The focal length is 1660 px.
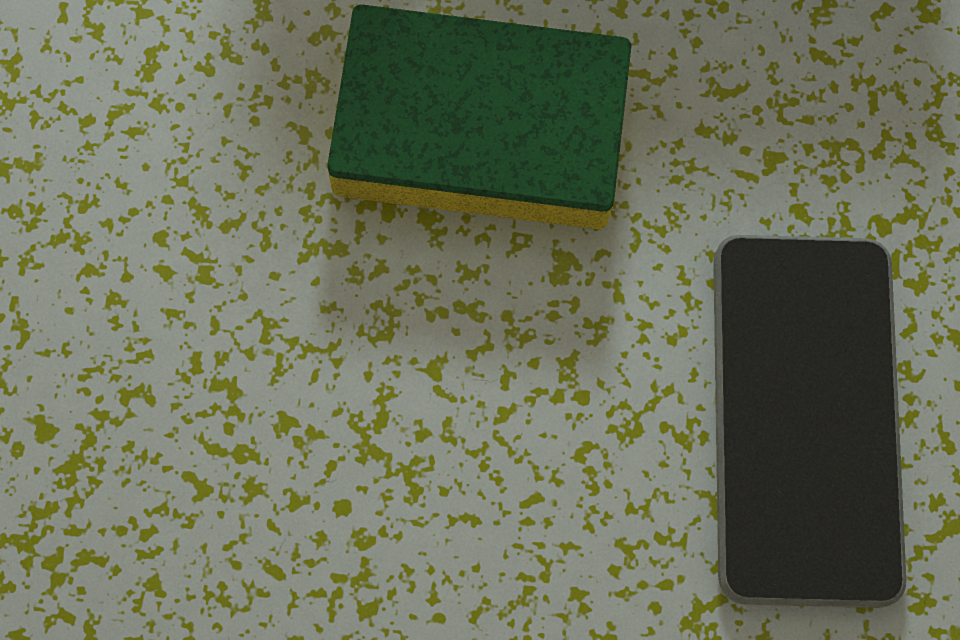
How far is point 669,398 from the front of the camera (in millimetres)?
656

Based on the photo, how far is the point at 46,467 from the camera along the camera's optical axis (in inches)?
25.34

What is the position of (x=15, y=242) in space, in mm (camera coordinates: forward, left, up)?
(668, 187, 31)

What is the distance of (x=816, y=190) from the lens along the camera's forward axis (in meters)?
0.68

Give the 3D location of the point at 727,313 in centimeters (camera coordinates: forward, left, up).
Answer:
(65.7, -9.8, 0.3)

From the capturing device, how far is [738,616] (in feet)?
2.08

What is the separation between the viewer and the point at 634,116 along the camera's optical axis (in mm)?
688

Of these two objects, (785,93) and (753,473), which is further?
(785,93)

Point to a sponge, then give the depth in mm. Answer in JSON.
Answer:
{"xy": [480, 116], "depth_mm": 656}

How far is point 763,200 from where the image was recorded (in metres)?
0.68

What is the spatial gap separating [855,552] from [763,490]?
0.136 feet

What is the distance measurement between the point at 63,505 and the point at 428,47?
22.9cm

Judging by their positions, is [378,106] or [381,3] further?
[381,3]

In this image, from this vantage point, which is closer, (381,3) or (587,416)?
(587,416)

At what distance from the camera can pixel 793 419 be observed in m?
0.65

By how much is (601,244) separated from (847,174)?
0.11 m

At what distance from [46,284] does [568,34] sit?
9.12 inches

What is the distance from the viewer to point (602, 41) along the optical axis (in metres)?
0.67
